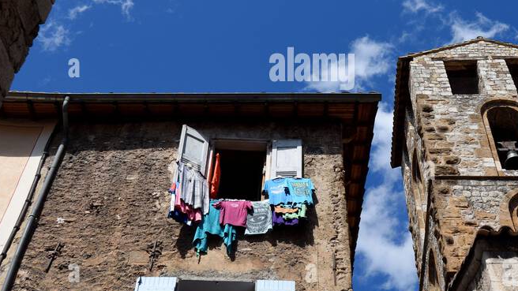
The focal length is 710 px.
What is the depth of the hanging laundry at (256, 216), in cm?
811.7
